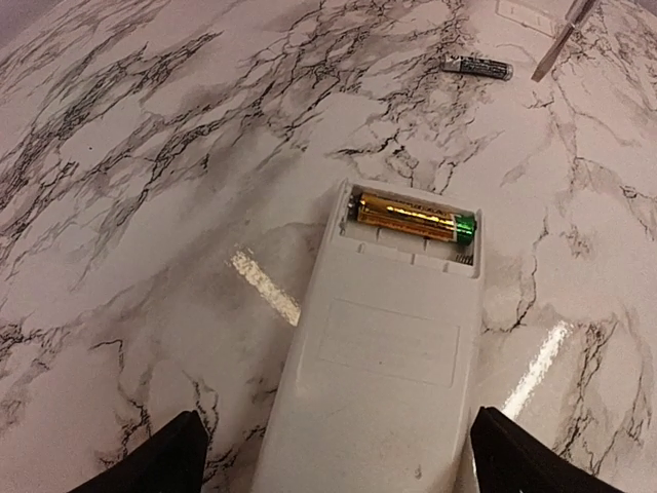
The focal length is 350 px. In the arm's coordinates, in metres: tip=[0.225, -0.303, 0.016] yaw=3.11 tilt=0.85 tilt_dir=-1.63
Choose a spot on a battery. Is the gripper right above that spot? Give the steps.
Battery: pixel (391, 213)
Going straight down, the gripper lands at: (338, 434)
Gap right in the picture ≈ 0.020 m
Gap up in the picture ≈ 0.071 m
Picture right, in the arm's axes = (cos(yaw), sin(yaw)) = (cos(3.11), sin(3.11)) = (-1.000, 0.032)
Picture up, in the arm's axes = (-sin(yaw), cos(yaw)) = (-0.032, -1.000)
Move = gap right * picture right + gap up * picture up = 0.020 * (-1.000, 0.032) + 0.071 * (-0.032, -1.000) = (-0.022, -0.070) m
Target = tip + move = (0.225, -0.303) + (-0.022, -0.070) = (0.203, -0.373) m
Distance to move = sqrt((-0.022)^2 + (-0.070)^2) = 0.073 m
Lined up (within 0.02 m)? 0.073 >= 0.02, so no
